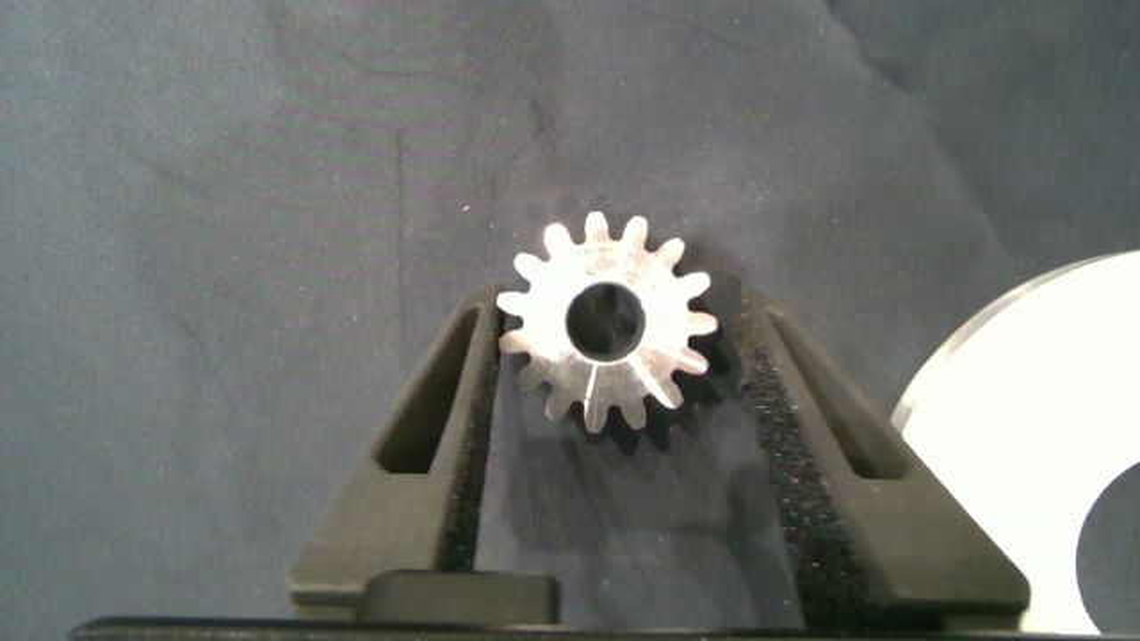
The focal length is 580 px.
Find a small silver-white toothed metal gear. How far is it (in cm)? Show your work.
Location: (602, 381)
Opposite edges: (598, 212), (615, 405)
Size in the image = sqrt((615 - 598)**2 + (405 - 212)**2) = 194 px
Physical size ~ 3.8 cm
Distance from the camera = focal length * physical size / size in the image = 580 * 3.8 / 194 = 11.4 cm
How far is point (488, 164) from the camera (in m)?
0.134
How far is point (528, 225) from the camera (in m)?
0.134
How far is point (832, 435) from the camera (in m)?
0.084
